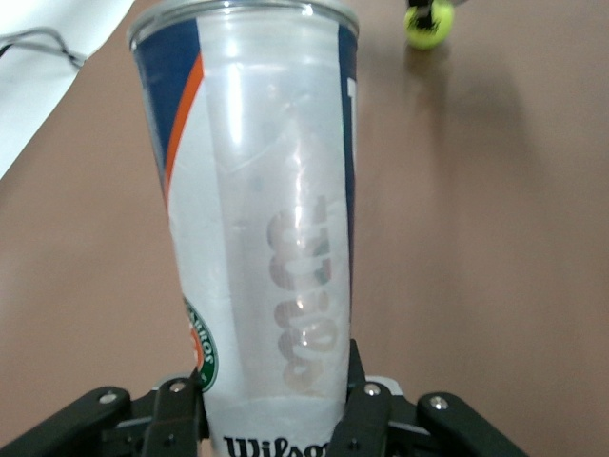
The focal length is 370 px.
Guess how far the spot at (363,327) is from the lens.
13.6 in
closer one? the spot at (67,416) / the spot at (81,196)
the spot at (67,416)
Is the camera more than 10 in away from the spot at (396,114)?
yes
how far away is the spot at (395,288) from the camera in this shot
14.3 in
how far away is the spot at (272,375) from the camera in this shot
4.2 in
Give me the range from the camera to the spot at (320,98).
3.8 in
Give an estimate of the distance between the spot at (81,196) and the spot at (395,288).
15.1 in
